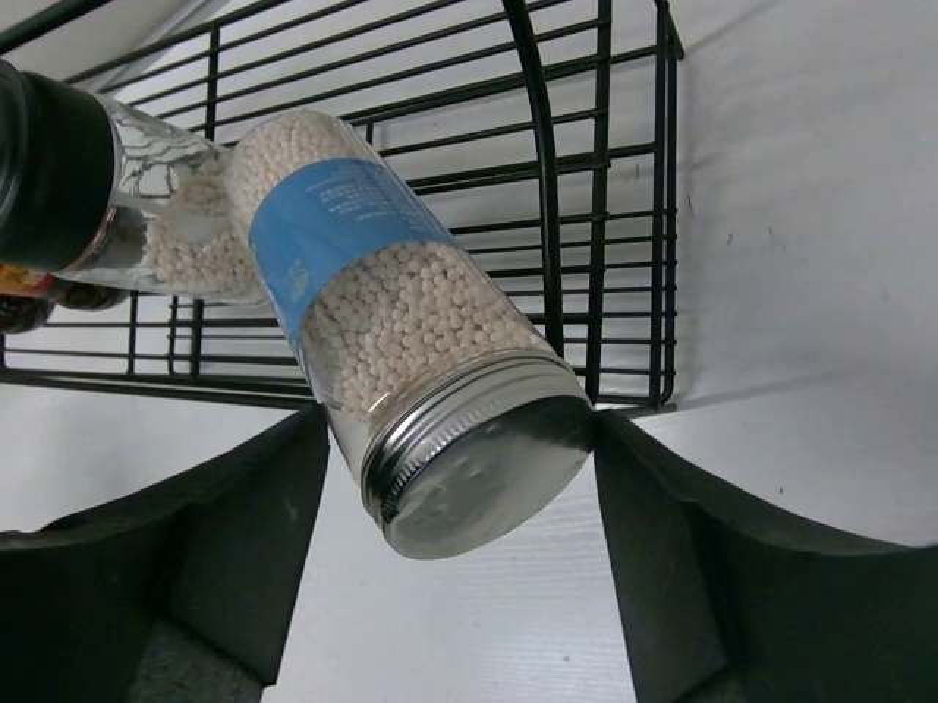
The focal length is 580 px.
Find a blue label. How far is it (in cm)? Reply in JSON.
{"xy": [337, 211], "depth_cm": 15.7}
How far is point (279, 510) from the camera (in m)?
0.114
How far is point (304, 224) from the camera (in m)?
0.158
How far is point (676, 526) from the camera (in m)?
0.085
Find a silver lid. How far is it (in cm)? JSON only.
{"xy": [484, 450], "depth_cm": 12.1}
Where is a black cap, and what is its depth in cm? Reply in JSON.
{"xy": [56, 139], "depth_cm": 16.6}
